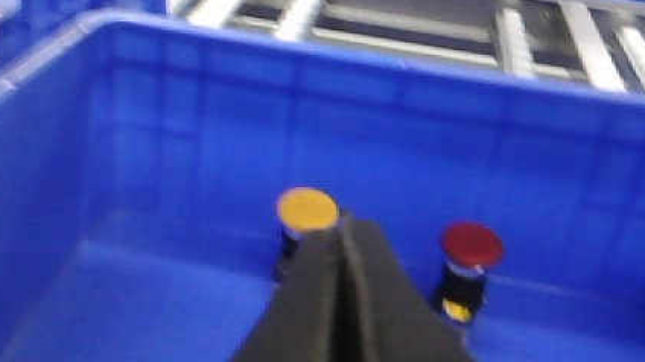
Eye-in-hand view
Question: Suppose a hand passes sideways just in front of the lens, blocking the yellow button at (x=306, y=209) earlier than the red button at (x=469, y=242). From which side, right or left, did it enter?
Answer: Left

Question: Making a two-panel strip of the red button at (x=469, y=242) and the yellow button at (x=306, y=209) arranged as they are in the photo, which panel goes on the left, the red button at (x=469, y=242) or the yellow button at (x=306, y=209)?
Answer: The yellow button

